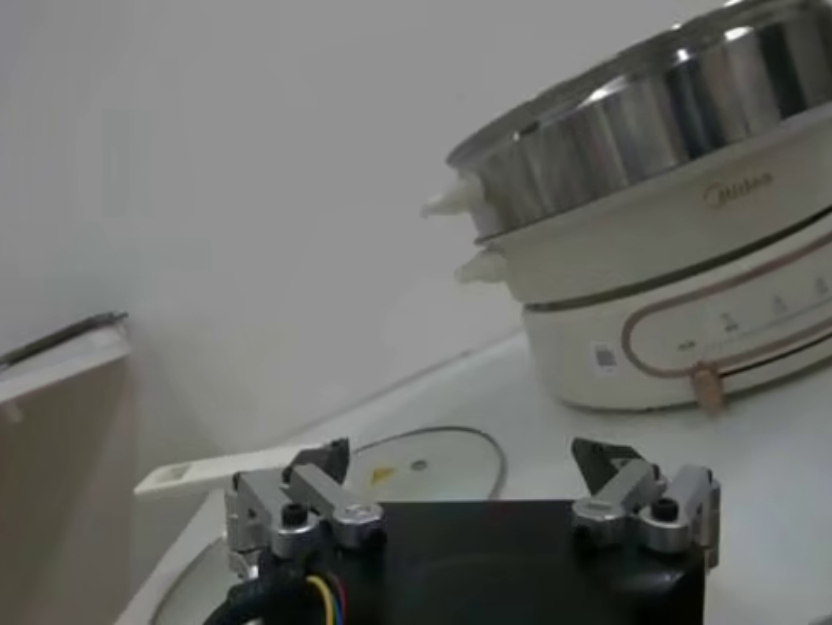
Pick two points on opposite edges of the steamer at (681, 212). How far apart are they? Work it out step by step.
Actual span: about 20.8 cm
Opposite edges: (603, 62), (768, 380)
Span in the image = sqrt((768 - 603)^2 + (380 - 62)^2) = 358 px
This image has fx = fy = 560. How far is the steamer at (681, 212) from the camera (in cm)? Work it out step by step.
Depth = focal length * actual span / span in the image = 560 * 20.8 / 358 = 32.5 cm
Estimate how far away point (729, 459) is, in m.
0.300
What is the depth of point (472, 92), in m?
0.724
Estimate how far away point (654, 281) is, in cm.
33.7
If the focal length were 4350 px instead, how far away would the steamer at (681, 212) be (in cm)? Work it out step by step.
Depth = focal length * actual span / span in the image = 4350 * 20.8 / 358 = 252.7 cm
